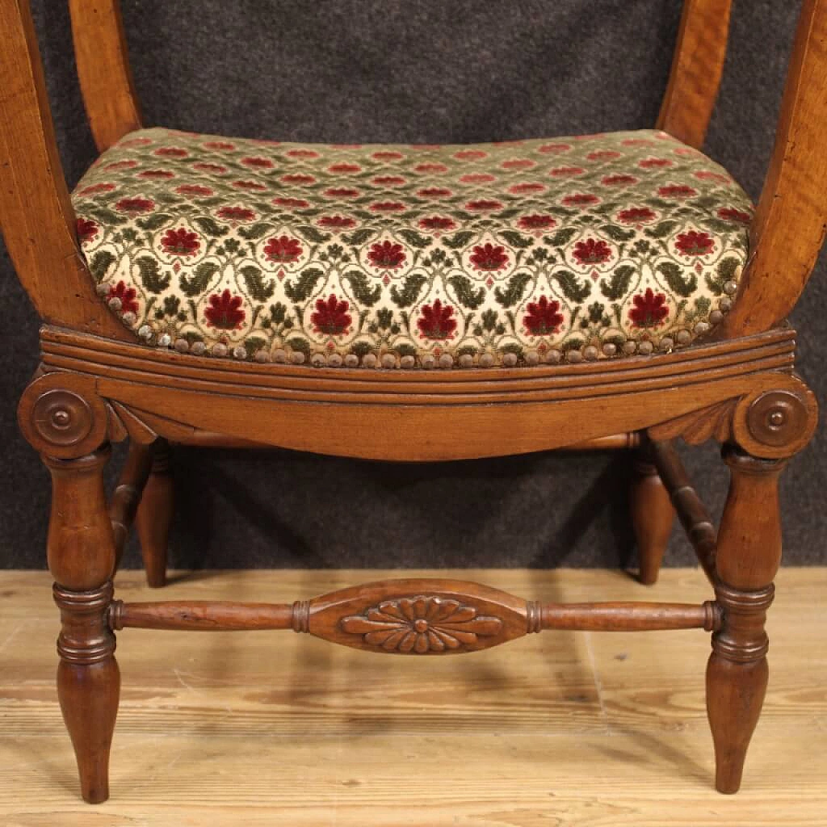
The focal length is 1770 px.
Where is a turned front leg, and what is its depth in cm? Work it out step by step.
Position in the image: (83, 614)
Opposite edges: (76, 460), (96, 802)
Span in pixels = √((96 - 76)² + (802 - 460)²) = 343 px
True span ≈ 24.8 cm
Depth = focal length · true span / span in pixels = 1770 · 24.8 / 343 = 128.0 cm
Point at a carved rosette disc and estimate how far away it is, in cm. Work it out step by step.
Position in the image: (422, 625)
Opposite edges: (341, 625), (501, 626)
Span in pixels = √((501 - 341)² + (626 - 625)²) = 160 px
True span ≈ 11.6 cm
Depth = focal length · true span / span in pixels = 1770 · 11.6 / 160 = 128.3 cm
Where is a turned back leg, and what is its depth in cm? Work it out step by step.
Position in the image: (156, 515)
Opposite edges: (153, 586), (161, 439)
Span in pixels = √((161 - 153)² + (586 - 439)²) = 147 px
True span ≈ 13.4 cm
Depth = focal length · true span / span in pixels = 1770 · 13.4 / 147 = 161.3 cm
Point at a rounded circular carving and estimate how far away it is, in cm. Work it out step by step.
Position in the image: (62, 415)
Opposite edges: (26, 389), (103, 442)
Span in pixels = √((103 - 26)² + (442 - 389)²) = 93 px
True span ≈ 6.4 cm
Depth = focal length · true span / span in pixels = 1770 · 6.4 / 93 = 121.8 cm
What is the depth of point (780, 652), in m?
1.541
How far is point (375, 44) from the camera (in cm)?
153.3
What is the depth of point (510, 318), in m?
1.179
